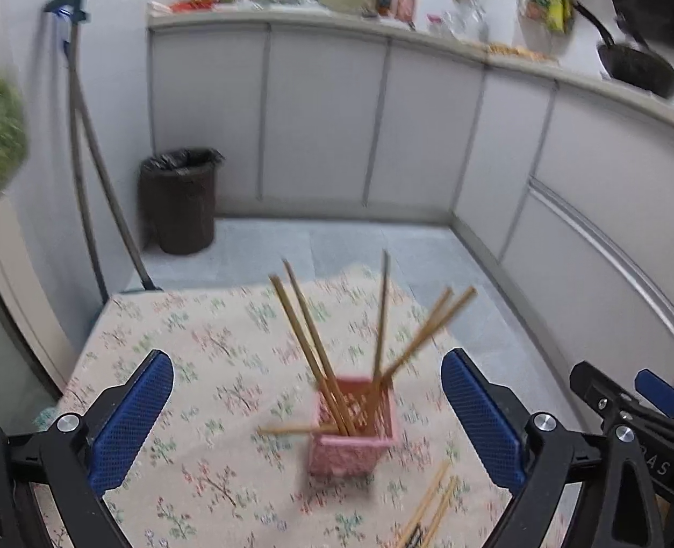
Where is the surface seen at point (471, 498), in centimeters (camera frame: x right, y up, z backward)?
(16.3, -26.2, -30.0)

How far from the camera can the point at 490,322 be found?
0.962m

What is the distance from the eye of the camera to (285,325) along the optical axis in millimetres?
476

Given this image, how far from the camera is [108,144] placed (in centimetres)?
66.2

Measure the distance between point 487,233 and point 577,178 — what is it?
1.528ft

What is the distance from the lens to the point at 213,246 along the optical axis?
3.550ft

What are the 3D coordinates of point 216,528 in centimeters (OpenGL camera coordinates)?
(-11.2, -25.7, -24.2)

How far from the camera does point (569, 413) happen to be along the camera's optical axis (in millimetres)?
687

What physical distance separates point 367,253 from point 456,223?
466 millimetres

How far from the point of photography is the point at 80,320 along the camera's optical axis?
57.7 centimetres

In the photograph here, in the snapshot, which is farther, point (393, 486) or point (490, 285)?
point (490, 285)

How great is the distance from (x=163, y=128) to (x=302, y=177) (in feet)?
1.785

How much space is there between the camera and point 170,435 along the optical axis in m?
0.312

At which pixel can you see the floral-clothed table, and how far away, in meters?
(201,502), 0.261 meters

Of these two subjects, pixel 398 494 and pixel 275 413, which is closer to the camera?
pixel 398 494

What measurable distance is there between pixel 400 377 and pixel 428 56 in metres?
1.072

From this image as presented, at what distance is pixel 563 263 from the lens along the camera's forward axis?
0.771 meters

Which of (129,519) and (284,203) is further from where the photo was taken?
(284,203)

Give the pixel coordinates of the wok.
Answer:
[642,69]
